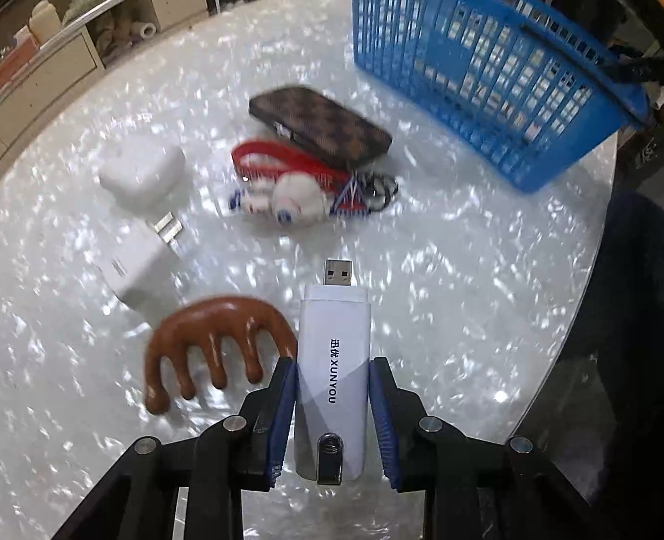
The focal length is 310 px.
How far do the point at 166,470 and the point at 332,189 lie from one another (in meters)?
0.173

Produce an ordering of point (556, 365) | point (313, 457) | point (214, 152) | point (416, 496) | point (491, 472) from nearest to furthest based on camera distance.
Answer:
point (491, 472) < point (313, 457) < point (416, 496) < point (556, 365) < point (214, 152)

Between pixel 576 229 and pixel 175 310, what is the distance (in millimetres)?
334

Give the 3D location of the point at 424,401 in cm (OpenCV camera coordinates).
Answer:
(5.4, 7.6, 16.1)

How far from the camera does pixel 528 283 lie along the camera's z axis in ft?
0.628

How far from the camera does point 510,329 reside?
178mm

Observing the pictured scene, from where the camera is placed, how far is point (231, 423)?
74 millimetres

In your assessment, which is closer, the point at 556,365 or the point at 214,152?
the point at 556,365

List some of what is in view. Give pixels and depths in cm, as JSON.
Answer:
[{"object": "brown wooden comb", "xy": [210, 342], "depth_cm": 15.5}, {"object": "white earbud case", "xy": [143, 176], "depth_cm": 17.7}, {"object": "pearly round table", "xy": [467, 307], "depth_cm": 18.3}, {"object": "blue basket", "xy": [482, 59], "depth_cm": 15.4}, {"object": "white USB stick", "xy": [334, 356], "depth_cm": 11.1}, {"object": "checkered brown case", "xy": [321, 126], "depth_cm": 19.2}]

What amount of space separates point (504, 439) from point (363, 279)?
0.468 feet

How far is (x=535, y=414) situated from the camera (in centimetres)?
15.9

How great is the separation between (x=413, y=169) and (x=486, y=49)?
0.367ft

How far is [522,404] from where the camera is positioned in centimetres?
16.0

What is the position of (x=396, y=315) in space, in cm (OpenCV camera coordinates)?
(3.9, 2.7, 17.9)

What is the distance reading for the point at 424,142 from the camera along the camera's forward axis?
9.15 inches

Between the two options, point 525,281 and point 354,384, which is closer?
point 354,384

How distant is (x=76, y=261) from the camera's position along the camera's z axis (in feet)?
0.593

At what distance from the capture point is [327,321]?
0.379 feet
